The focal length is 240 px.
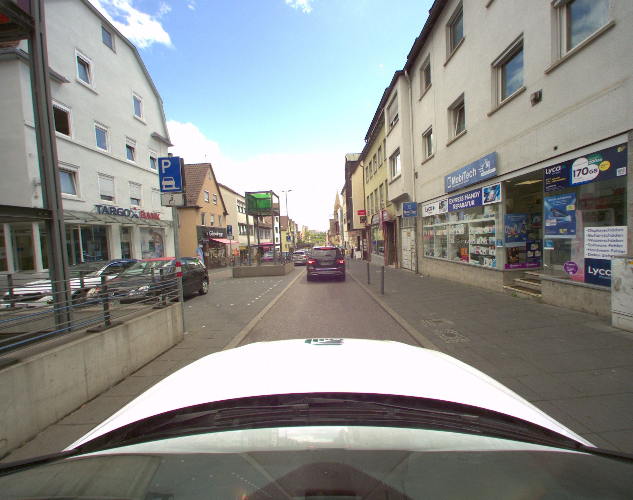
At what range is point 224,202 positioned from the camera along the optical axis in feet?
114

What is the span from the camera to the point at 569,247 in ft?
16.2

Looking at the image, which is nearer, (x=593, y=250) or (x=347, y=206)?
(x=593, y=250)

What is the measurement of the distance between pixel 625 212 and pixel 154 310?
7.41 metres

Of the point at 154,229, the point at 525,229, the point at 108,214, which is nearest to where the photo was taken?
the point at 525,229

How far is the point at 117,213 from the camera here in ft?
44.7

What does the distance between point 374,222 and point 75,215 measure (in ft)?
59.7

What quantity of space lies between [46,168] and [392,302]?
22.5ft

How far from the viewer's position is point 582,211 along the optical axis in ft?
15.7

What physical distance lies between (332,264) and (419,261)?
423cm

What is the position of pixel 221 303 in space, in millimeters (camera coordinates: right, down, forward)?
(-2990, 1611, 7094)

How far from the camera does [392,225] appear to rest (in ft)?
54.0

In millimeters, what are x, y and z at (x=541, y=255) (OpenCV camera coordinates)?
(5787, 185, 6228)

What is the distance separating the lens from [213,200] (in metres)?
28.1

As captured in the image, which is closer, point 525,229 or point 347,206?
point 525,229

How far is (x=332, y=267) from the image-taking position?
36.0 feet

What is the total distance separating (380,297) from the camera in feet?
23.7

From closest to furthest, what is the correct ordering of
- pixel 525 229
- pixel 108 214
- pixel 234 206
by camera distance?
pixel 525 229 → pixel 108 214 → pixel 234 206

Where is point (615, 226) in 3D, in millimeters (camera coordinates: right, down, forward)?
(4733, -355, 3813)

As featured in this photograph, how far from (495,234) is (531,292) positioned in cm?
176

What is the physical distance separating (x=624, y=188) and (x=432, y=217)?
7.32 meters

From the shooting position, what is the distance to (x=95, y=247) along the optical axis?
13223 mm

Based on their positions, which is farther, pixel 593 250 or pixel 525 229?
pixel 525 229
